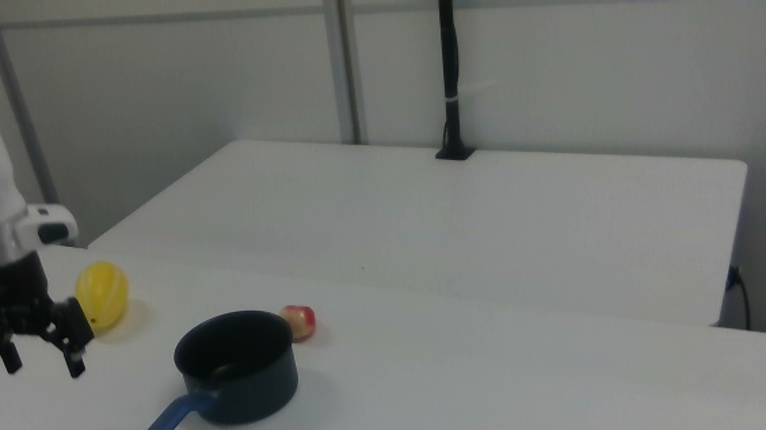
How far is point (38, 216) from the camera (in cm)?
91.4
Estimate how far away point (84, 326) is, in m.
0.97
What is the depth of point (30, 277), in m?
0.93
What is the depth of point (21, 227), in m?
0.90
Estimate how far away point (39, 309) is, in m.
0.95
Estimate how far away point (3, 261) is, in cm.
89.7
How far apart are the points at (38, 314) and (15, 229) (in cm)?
10.9
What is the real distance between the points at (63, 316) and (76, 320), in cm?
1.9
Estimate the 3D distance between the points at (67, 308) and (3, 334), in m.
0.10
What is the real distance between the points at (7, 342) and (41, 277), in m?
0.12
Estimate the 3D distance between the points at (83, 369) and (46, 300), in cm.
9.7
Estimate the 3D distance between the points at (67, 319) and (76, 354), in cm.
5.8
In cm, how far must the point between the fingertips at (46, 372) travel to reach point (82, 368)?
5.6
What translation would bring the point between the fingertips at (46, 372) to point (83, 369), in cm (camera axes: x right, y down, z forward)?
5.2, -0.5, -2.3
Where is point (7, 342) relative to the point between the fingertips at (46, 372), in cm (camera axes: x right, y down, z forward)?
-4.7, -3.7, -0.5
